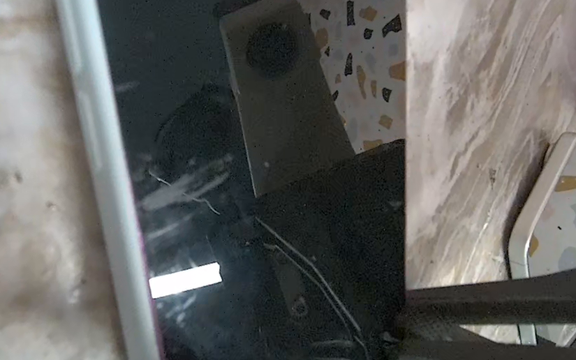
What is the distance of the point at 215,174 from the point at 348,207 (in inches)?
1.51

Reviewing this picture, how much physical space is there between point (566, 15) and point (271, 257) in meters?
0.21

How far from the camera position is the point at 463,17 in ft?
0.54

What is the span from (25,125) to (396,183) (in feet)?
0.28

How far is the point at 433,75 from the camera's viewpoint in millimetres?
156

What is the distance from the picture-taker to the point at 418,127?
0.16 metres

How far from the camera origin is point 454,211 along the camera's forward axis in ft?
0.62

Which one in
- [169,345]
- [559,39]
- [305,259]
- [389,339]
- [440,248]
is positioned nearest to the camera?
[169,345]

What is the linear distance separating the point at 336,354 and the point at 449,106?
9.1 cm

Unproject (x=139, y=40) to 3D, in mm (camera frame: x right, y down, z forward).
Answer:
(-23, -20, 70)

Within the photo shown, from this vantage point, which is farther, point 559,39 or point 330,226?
point 559,39

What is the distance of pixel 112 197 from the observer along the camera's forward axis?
0.07 metres

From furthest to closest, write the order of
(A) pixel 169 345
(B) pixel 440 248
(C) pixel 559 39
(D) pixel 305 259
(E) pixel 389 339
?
1. (C) pixel 559 39
2. (B) pixel 440 248
3. (E) pixel 389 339
4. (D) pixel 305 259
5. (A) pixel 169 345

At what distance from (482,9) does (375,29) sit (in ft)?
0.28

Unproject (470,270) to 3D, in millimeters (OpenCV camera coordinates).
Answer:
(75, 36, 216)

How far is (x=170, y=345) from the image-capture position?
0.08 m

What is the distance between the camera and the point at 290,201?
99mm

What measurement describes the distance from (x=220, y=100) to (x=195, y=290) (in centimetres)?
3.3

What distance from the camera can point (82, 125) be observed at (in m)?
0.07

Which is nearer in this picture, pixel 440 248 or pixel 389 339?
pixel 389 339

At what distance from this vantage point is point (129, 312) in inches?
3.18

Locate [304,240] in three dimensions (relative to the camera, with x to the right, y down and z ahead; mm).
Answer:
(3, 12, 103)
